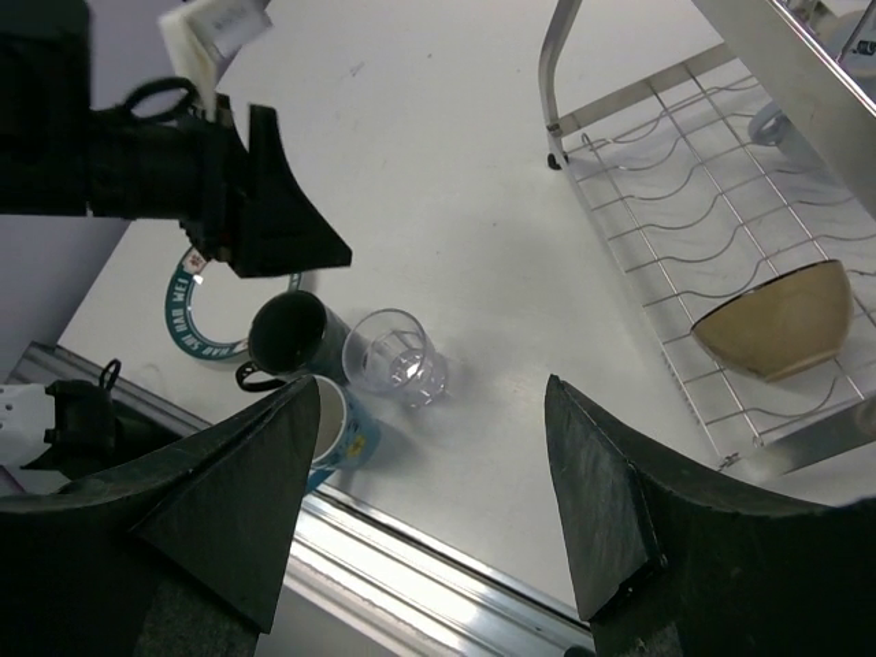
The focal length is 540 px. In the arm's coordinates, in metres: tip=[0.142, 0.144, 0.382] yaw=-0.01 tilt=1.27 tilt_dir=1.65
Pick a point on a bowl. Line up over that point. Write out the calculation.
Bowl: at (783, 327)
Where the gripper would land: (572, 496)
Offset right in the image ~ 0.165 m
Offset up in the image ~ 0.098 m
Image right, in the arm's axes = (cos(yaw), sin(yaw)) = (cos(-0.01), sin(-0.01)) = (1.000, -0.010)
Image up, in the arm's axes = (-sin(yaw), cos(yaw)) = (0.010, 1.000)
Move = offset right * image right + offset up * image up = 0.165 * (1.000, -0.010) + 0.098 * (0.010, 1.000) = (0.166, 0.096) m
New position = tip + move = (0.142, 0.144) + (0.166, 0.096) = (0.308, 0.240) m
Distance to move = sqrt(0.166**2 + 0.096**2) = 0.192 m
Lined up to begin with (within 0.02 m)? 0.192 >= 0.02, so no
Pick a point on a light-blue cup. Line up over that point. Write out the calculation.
Light-blue cup: at (348, 437)
Where the gripper would land: (572, 496)
Offset right in the image ~ -0.179 m
Offset up in the image ~ 0.046 m
Image right, in the arm's axes = (cos(yaw), sin(yaw)) = (cos(-0.01), sin(-0.01)) = (1.000, -0.010)
Image up, in the arm's axes = (-sin(yaw), cos(yaw)) = (0.010, 1.000)
Move = offset right * image right + offset up * image up = -0.179 * (1.000, -0.010) + 0.046 * (0.010, 1.000) = (-0.179, 0.048) m
New position = tip + move = (0.142, 0.144) + (-0.179, 0.048) = (-0.037, 0.192) m
Distance to move = sqrt((-0.179)**2 + 0.048**2) = 0.185 m
Lined up to begin with (within 0.02 m)? 0.185 >= 0.02, so no
